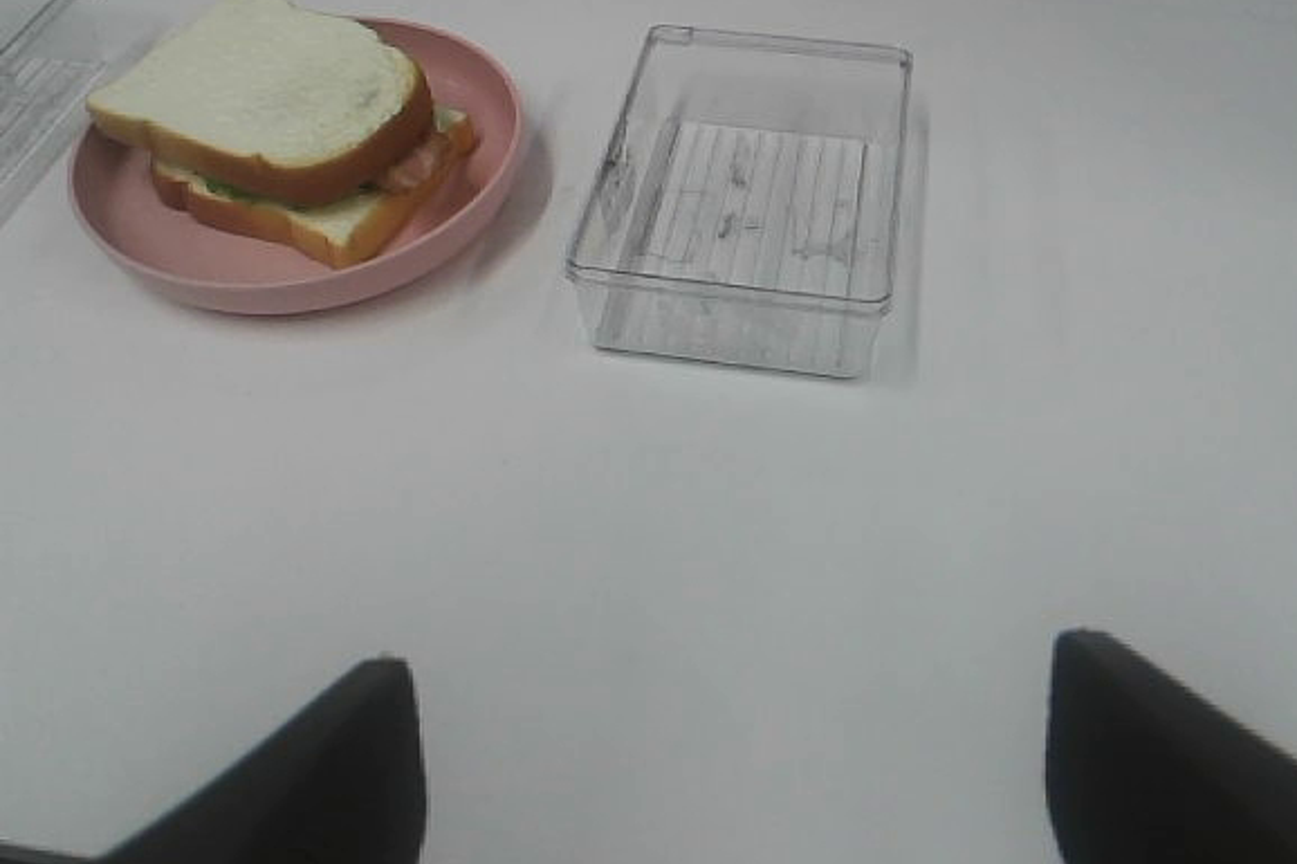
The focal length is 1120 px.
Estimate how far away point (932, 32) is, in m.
0.649
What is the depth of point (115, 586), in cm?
40.6
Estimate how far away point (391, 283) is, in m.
0.491
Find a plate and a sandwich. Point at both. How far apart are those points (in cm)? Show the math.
Plate: pixel (207, 268), depth ~ 50.9 cm
Sandwich: pixel (292, 129), depth ~ 49.6 cm
Difference in the image plane ~ 7.3 cm
Depth difference = 50.9 - 49.6 = 1.3 cm
Distance = sqrt(difference in the image plane**2 + depth difference**2) = sqrt(7.3**2 + 1.3**2) = 7.4 cm
